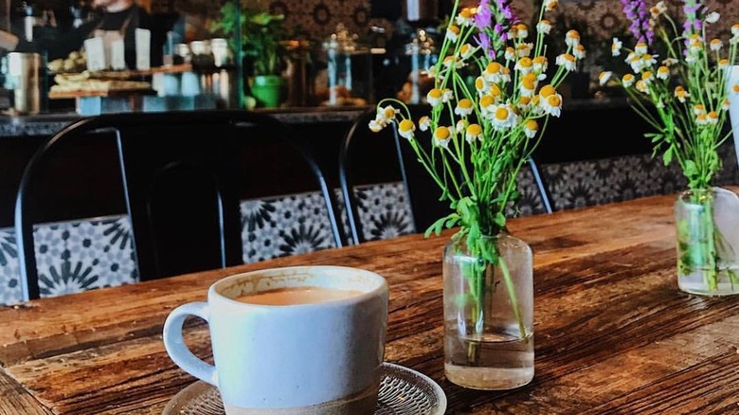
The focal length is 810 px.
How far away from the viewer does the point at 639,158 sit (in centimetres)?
354

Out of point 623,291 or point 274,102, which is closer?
point 623,291

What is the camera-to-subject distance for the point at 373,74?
10.0 ft

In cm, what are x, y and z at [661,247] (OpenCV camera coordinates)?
(41, 6, 114)

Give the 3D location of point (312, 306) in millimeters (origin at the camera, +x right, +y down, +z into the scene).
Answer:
(-33, 57, 470)

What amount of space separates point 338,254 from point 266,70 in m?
1.59

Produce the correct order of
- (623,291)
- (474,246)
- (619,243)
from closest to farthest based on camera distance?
(474,246) → (623,291) → (619,243)

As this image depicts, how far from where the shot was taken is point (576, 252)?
44.0 inches

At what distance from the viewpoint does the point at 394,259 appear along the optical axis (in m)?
1.12

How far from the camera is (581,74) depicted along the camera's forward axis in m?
3.64

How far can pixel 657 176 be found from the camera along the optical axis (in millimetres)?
3658

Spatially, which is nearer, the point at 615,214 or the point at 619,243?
the point at 619,243

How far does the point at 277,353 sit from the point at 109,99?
1.92m

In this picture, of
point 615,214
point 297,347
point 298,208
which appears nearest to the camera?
point 297,347

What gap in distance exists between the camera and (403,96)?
9.89 ft

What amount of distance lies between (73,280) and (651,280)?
5.20 ft

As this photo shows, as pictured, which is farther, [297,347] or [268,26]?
[268,26]

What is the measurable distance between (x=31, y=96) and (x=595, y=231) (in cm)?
152

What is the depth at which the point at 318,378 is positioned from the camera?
1.57 feet

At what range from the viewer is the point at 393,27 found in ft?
12.0

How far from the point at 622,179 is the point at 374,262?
261 cm

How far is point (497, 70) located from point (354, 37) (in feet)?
9.66

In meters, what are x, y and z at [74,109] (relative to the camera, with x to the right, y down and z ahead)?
(-0.78, -0.26, 2.16)
